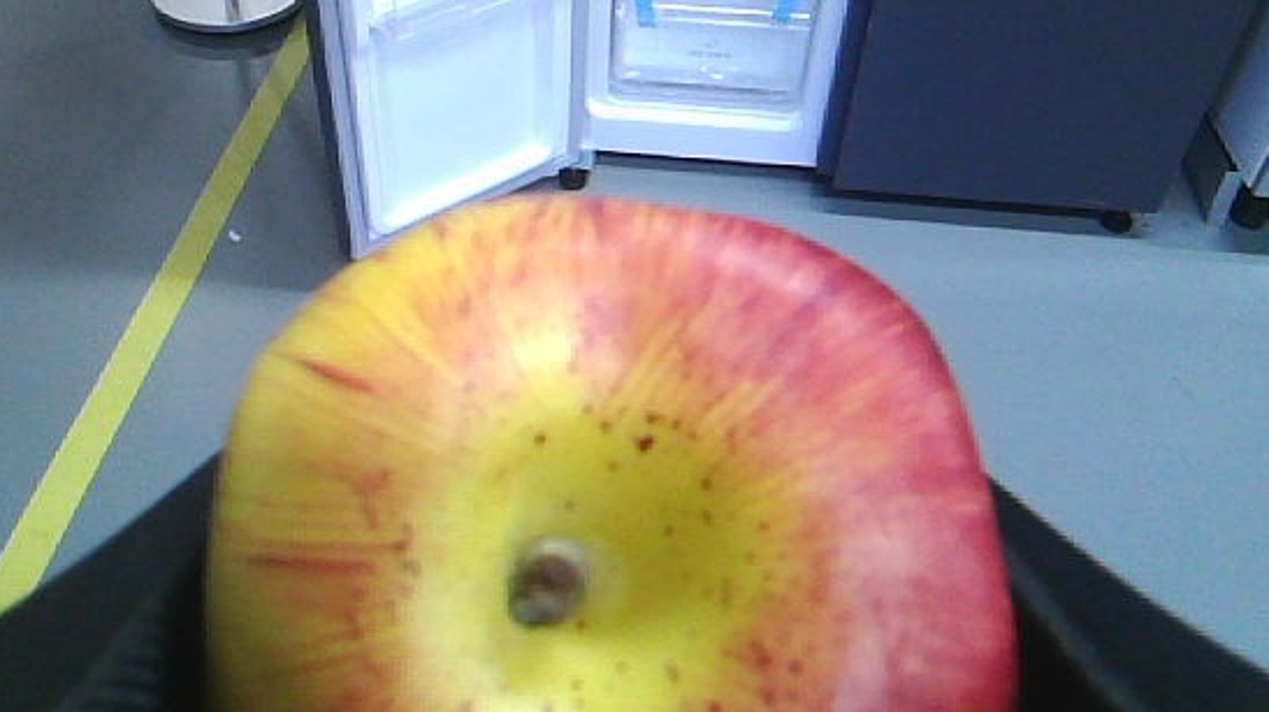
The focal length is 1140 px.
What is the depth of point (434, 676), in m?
0.080
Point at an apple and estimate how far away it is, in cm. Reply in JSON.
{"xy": [606, 513], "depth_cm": 8.6}
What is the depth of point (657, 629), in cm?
8.4
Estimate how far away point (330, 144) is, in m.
1.444
